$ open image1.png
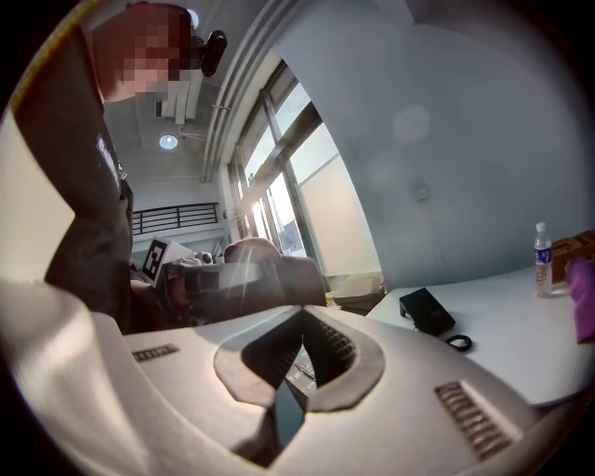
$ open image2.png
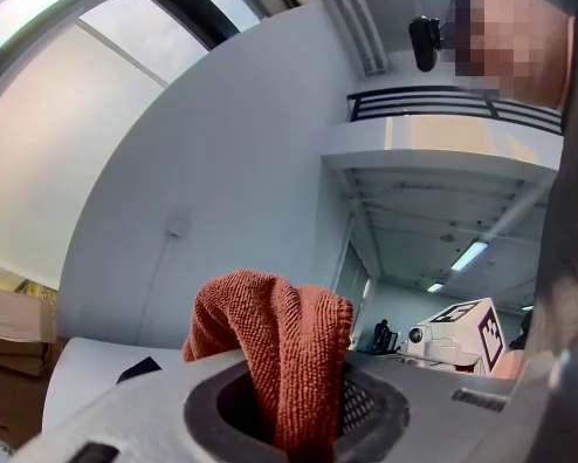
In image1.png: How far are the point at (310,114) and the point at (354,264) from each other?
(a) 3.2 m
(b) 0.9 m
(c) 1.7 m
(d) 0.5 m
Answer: (c) 1.7 m
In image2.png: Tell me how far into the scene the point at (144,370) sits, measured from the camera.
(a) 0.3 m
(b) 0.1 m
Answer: (a) 0.3 m
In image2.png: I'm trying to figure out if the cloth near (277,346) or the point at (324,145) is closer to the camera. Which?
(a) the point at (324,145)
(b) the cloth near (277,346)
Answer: (b) the cloth near (277,346)
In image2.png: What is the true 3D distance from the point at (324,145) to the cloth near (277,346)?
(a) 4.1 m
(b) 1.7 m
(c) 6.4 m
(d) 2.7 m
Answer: (b) 1.7 m
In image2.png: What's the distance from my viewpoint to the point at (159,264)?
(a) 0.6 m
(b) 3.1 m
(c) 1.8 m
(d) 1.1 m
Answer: (a) 0.6 m
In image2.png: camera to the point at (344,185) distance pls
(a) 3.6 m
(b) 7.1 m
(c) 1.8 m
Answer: (c) 1.8 m
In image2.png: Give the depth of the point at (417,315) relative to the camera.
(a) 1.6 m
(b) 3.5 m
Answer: (b) 3.5 m
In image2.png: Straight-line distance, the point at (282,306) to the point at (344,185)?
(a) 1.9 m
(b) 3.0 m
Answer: (a) 1.9 m
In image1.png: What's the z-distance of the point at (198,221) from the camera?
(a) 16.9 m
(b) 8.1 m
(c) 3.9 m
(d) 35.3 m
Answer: (c) 3.9 m
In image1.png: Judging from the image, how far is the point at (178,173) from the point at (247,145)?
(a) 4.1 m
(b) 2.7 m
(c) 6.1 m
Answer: (b) 2.7 m
